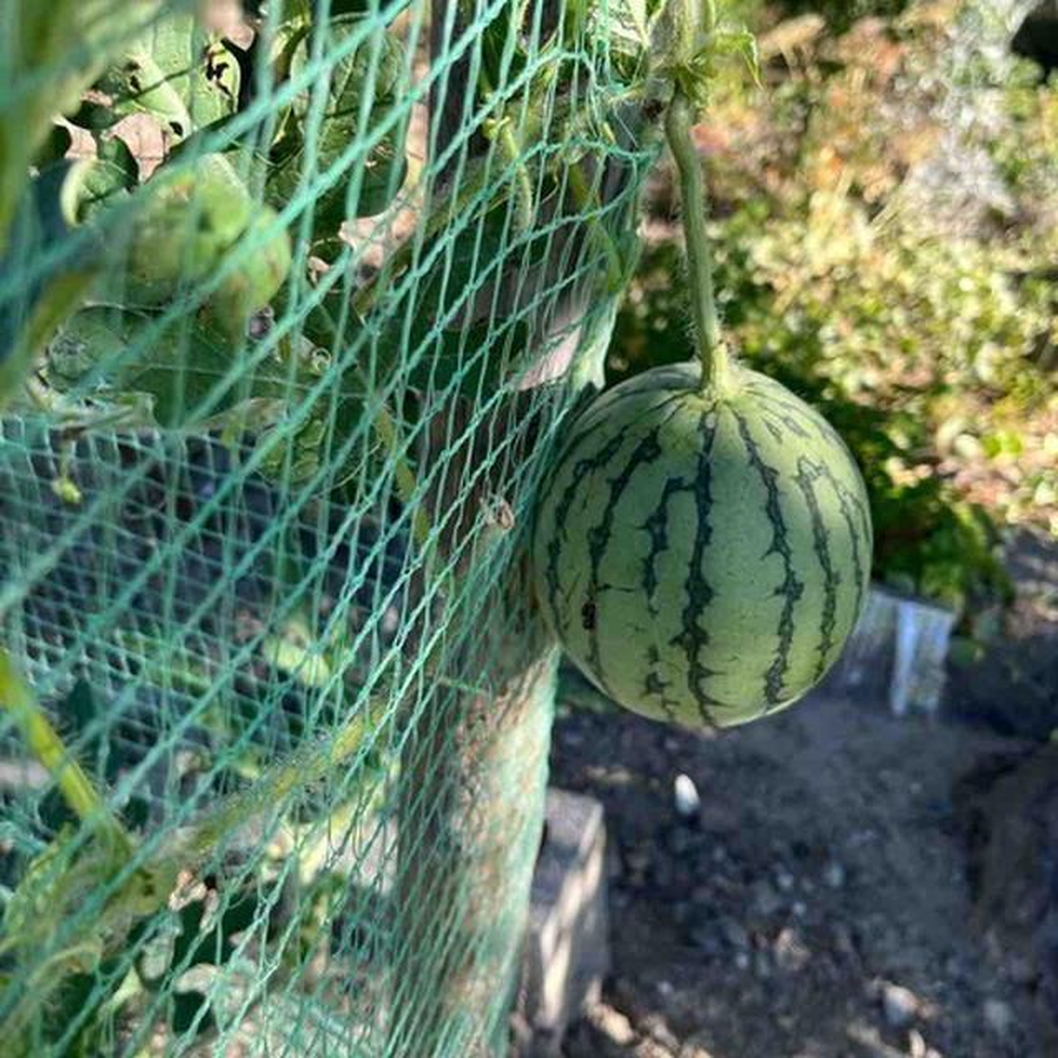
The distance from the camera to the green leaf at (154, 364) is 64.1 centimetres.
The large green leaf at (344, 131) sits 71.0 centimetres from the camera.
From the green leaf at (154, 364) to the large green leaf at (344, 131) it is 12.2 centimetres.
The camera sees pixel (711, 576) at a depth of 82.2 centimetres.
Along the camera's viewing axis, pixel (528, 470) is 87.3 centimetres out.
